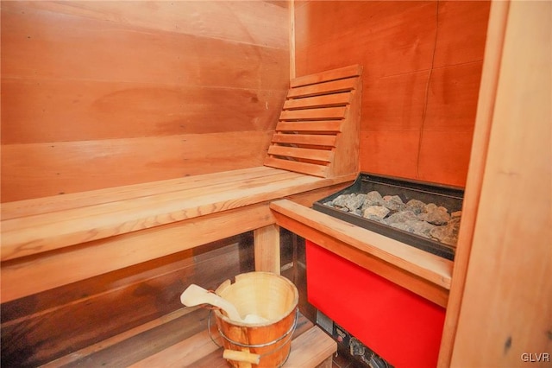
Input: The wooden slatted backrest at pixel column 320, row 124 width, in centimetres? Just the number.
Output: 34.9
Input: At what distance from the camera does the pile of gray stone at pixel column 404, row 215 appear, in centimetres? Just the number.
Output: 104.0
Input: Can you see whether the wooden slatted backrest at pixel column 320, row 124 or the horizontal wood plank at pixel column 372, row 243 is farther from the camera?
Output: wooden slatted backrest
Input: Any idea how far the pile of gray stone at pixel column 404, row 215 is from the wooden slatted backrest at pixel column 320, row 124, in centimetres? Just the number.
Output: 53.0
